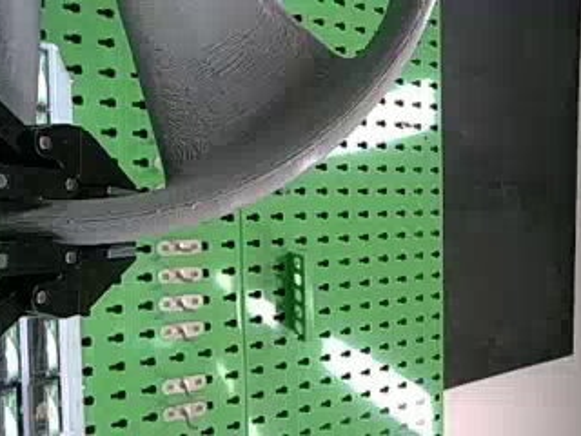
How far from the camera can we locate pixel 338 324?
31.96 inches

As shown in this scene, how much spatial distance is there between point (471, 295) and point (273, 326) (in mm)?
585

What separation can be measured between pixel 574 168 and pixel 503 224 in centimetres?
35.4

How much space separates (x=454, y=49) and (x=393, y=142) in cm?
35.6

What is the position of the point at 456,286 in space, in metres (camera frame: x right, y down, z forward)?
(0.433, 0.178, 1.014)

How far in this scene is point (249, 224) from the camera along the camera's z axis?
0.74 metres

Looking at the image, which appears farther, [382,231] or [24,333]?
[382,231]

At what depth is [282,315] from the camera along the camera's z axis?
2.512ft

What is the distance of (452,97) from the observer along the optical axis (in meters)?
1.00

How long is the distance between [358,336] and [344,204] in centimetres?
28.4

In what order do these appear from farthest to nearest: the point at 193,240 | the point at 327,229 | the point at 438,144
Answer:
the point at 438,144 > the point at 327,229 > the point at 193,240

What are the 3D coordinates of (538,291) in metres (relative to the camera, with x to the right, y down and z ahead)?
(0.733, 0.218, 1.141)

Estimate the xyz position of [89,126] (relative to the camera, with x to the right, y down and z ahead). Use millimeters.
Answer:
(-325, -149, 637)

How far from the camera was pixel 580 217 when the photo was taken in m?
1.22

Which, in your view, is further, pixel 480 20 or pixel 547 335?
pixel 547 335

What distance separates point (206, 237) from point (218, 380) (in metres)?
0.27

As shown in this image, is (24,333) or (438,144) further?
(438,144)

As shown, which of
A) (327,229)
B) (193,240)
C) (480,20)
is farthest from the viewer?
(480,20)

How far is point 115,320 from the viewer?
0.65 meters

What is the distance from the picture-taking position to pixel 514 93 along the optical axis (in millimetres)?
1091

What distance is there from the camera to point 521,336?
111.2 centimetres

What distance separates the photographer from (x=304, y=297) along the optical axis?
28.14 inches

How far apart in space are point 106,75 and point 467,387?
110.5 centimetres
